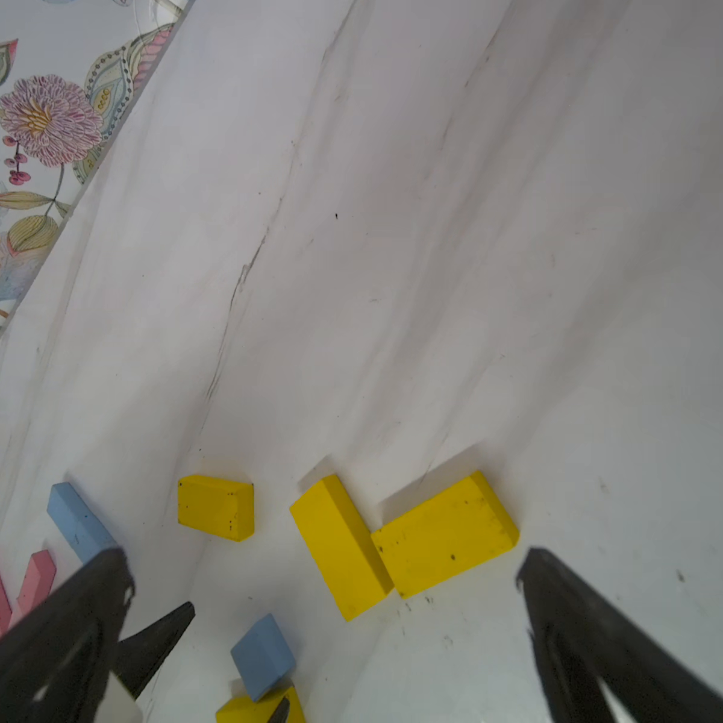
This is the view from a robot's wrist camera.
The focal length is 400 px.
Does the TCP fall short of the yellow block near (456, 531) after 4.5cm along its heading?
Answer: Yes
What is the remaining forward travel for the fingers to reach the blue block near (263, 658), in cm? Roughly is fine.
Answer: 8cm.
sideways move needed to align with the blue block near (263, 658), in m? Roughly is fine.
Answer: My estimate is 0.03m left.
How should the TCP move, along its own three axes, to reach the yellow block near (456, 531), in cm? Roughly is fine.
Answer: Go 6cm right, 6cm down and 6cm forward.
